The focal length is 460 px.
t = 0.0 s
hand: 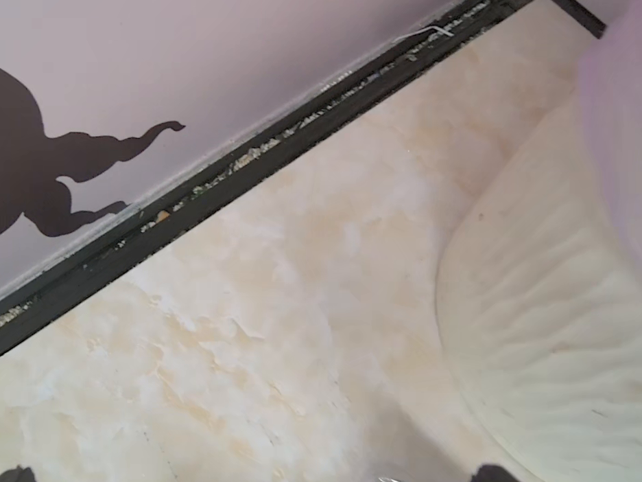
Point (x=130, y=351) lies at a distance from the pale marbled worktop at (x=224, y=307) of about 7.1 centimetres.
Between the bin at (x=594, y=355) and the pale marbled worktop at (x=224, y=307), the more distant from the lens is the pale marbled worktop.
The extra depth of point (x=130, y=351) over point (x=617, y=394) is 9.9 centimetres.
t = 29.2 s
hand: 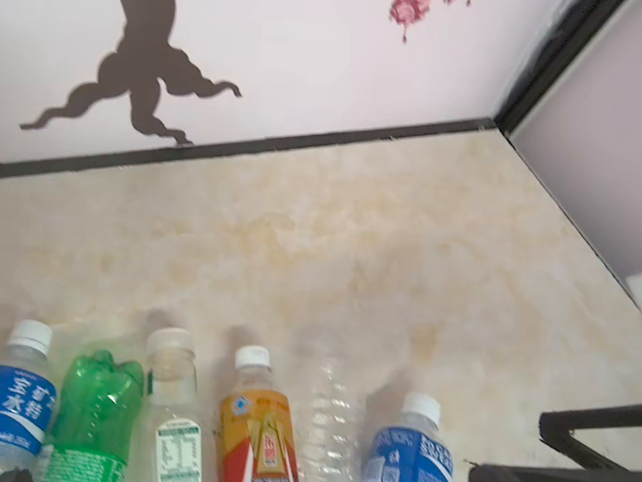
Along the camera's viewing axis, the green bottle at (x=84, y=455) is 28.9 centimetres out.
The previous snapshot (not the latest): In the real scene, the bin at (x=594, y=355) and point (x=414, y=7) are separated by 38.8 centimetres, point to point.
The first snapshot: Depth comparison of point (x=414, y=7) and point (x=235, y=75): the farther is point (x=414, y=7).
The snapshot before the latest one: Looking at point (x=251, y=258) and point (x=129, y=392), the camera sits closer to point (x=129, y=392).
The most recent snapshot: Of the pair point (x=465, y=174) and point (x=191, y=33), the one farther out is point (x=465, y=174).
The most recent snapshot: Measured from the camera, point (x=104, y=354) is 33.2 centimetres away.
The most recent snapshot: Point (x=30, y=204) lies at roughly 43.2 centimetres from the camera.
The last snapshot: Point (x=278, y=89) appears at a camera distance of 59.2 centimetres.
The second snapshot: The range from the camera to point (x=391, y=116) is 73.2 centimetres.
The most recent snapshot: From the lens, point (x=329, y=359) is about 46.5 centimetres away.
